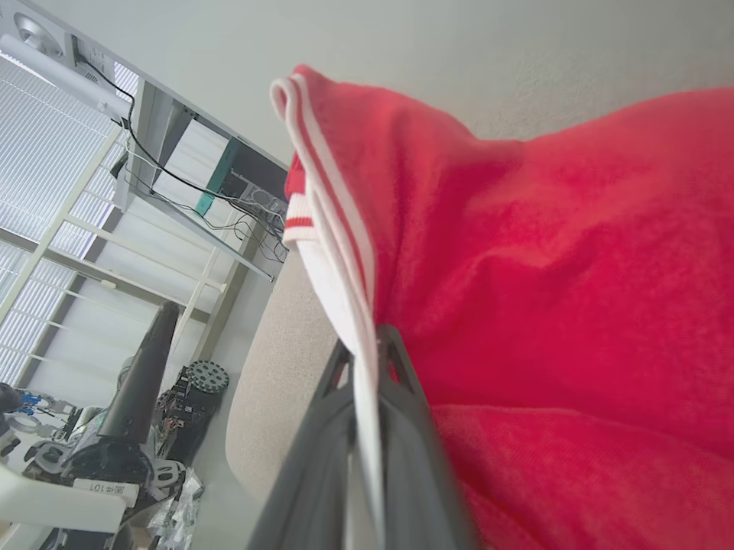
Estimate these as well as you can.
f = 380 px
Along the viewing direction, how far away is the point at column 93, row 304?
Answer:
Around 186.4 cm.
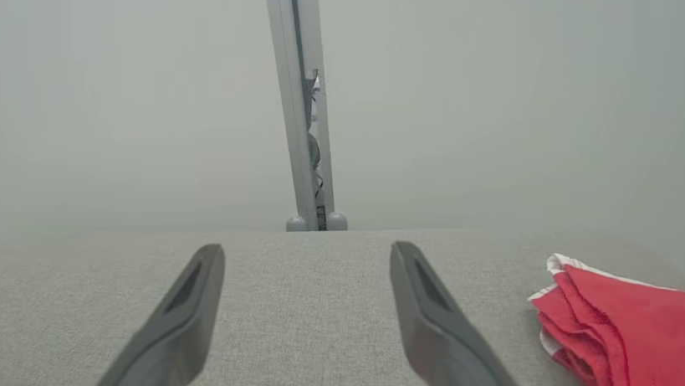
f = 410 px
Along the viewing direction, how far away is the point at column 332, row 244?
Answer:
Around 44.5 cm.
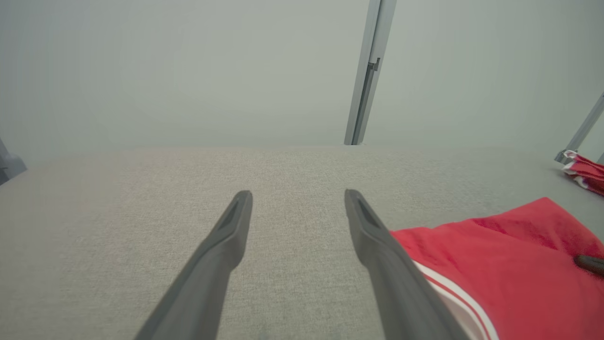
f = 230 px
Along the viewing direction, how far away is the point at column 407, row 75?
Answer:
Around 69.1 cm.
